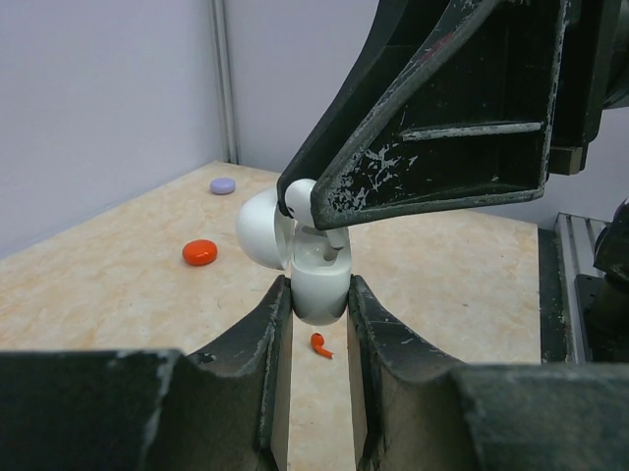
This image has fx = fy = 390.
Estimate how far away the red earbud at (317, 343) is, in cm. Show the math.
Real size ≈ 2.8 cm
Endpoints: (312, 333), (326, 357)
Size in pixels = √((326 − 312)² + (357 − 333)²) = 28 px
Depth = focal length × real size ÷ size in pixels = 390 × 2.8 ÷ 28 = 39.0 cm
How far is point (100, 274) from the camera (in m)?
0.521
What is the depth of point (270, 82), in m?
0.831
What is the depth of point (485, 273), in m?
0.538
